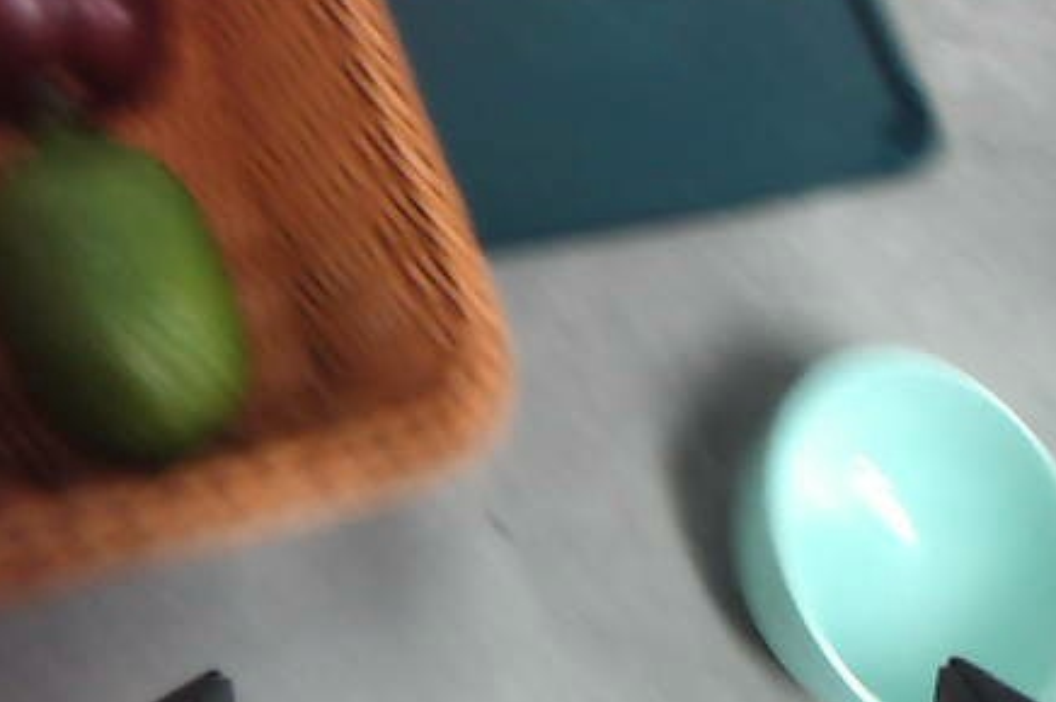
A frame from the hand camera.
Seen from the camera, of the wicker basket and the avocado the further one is the wicker basket.
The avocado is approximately 0.051 meters in width.
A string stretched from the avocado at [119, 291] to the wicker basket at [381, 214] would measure 0.077 meters.
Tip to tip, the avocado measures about 0.078 meters.
